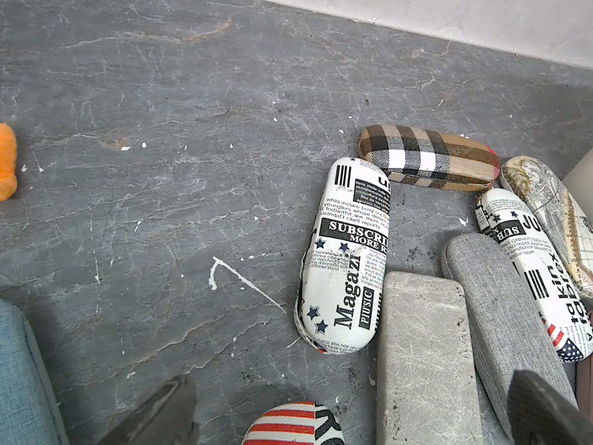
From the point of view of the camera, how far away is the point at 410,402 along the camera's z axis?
0.21 metres

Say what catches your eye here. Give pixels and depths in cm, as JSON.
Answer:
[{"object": "flag-print case", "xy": [290, 444], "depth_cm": 19.8}]

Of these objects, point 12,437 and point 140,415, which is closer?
point 140,415

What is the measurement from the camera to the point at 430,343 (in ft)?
0.77

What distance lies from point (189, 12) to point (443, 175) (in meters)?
0.37

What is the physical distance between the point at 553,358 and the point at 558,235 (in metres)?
0.12

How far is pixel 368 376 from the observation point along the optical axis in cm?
25.2

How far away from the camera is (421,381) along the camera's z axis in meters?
0.22

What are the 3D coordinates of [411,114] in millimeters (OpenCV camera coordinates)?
(147, -130, 414)

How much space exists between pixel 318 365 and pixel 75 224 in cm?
20.6

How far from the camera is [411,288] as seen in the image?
254mm

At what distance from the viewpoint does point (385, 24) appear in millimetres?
536

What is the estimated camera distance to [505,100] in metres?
0.46

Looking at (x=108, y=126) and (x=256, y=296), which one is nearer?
(x=256, y=296)

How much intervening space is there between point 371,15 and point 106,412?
0.56 m

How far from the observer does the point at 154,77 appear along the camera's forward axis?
1.254ft

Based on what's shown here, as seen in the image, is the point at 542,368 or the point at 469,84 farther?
the point at 469,84

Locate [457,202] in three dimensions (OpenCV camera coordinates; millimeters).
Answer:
(176, -21, 350)
